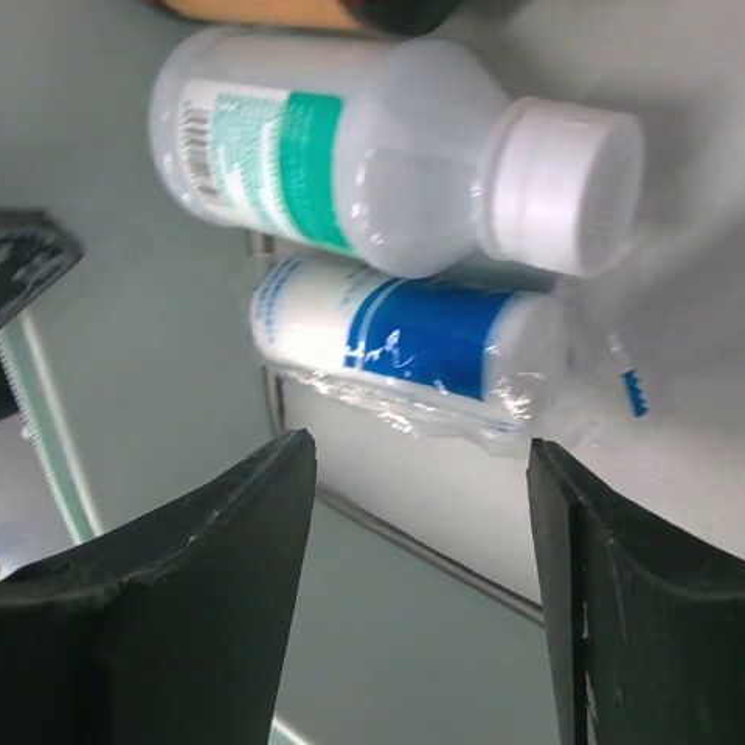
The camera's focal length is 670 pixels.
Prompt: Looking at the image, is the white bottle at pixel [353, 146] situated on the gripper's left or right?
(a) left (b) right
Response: (a) left

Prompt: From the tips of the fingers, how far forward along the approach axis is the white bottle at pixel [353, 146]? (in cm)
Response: 2.3 cm

